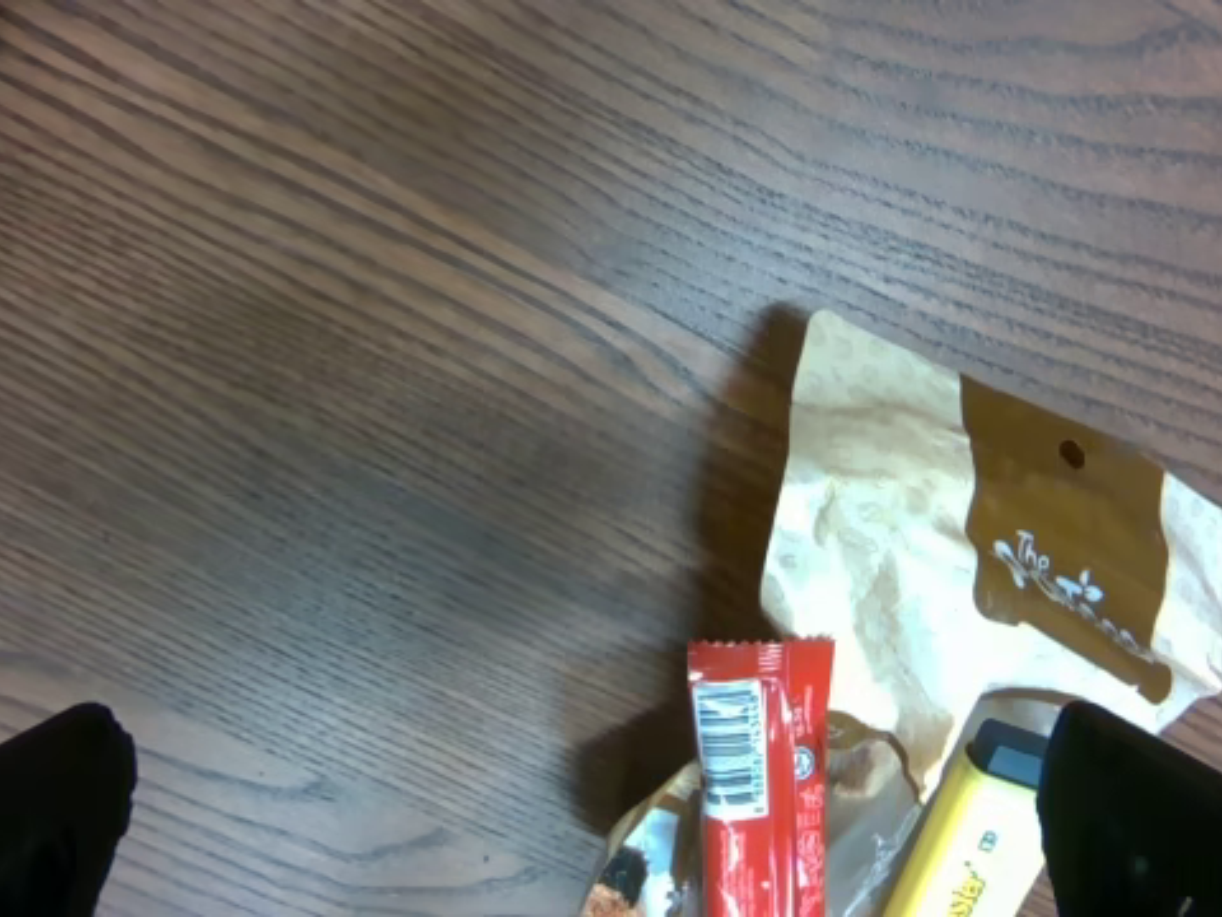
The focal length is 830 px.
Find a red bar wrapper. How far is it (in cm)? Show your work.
Location: (759, 683)
Opposite edges: (703, 778), (823, 778)
Span in the image = 823 − 703 = 120 px
True span ≈ 2.8 cm
Distance from the camera = focal length × true span ÷ span in the image = 830 × 2.8 ÷ 120 = 19.4 cm
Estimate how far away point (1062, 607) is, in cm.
19.0
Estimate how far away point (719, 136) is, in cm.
20.5
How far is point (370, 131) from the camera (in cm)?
20.2
